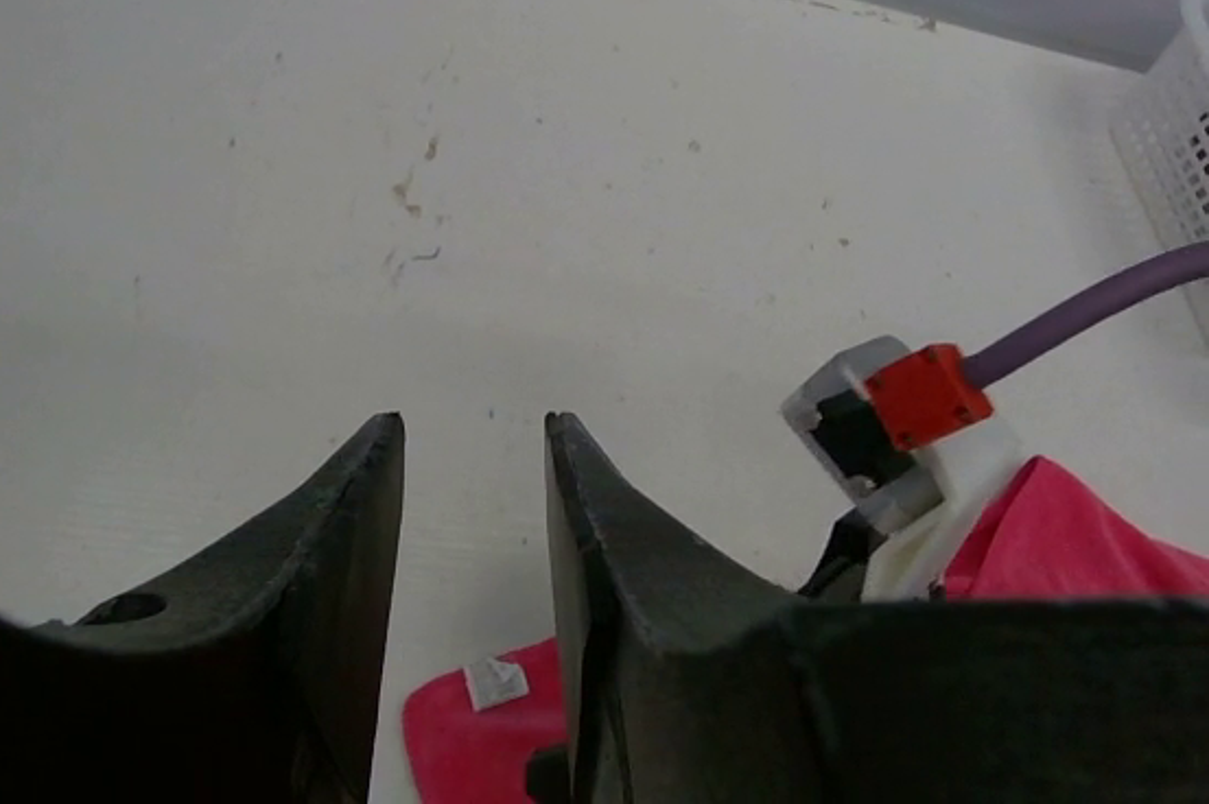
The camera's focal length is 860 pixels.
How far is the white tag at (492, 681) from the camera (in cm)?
37.7
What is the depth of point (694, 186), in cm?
50.9
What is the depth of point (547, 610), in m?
0.389
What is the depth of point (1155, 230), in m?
0.585
